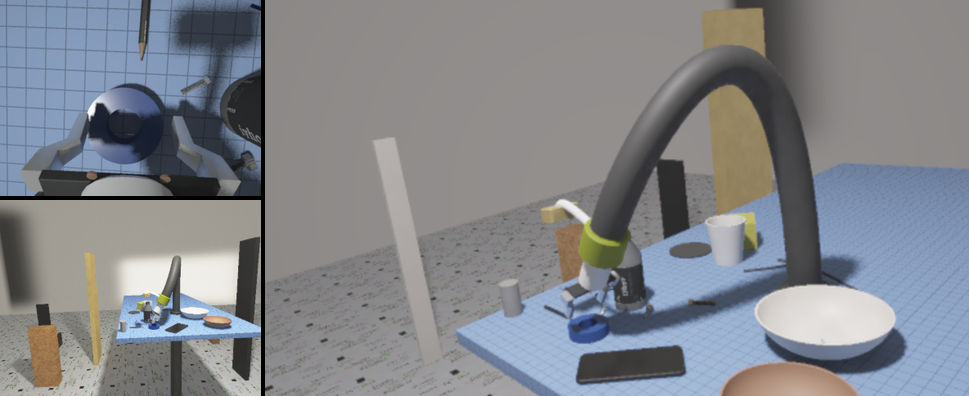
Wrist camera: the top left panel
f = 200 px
**Question:** camera to the pencil at (143, 26) distance pls
A) 1.6 inches
B) 14.6 inches
C) 3.3 inches
D) 6.9 inches
**Answer:** D

**Question:** Please tell me the depth of the point at (98, 160) as seen from the camera.
A) 14.0 inches
B) 7.7 inches
**Answer:** B

**Question:** Let me check the distance from the point at (110, 73) to the point at (221, 134).
A) 2.2 inches
B) 1.0 inches
C) 4.8 inches
**Answer:** C

**Question:** Depth of the bolt at (196, 85) from the viewer?
A) 7.1 inches
B) 1.3 inches
C) 4.0 inches
D) 2.3 inches
**Answer:** A

**Question:** Estimate the camera's range to the point at (221, 134).
A) 26.8 inches
B) 3.9 inches
C) 7.5 inches
D) 14.2 inches
**Answer:** C

**Question:** What's the camera's distance to the point at (69, 22)?
A) 3.9 inches
B) 7.2 inches
C) 13.5 inches
D) 25.1 inches
**Answer:** B

**Question:** Estimate depth: the point at (108, 62).
A) 4.0 inches
B) 7.3 inches
**Answer:** B

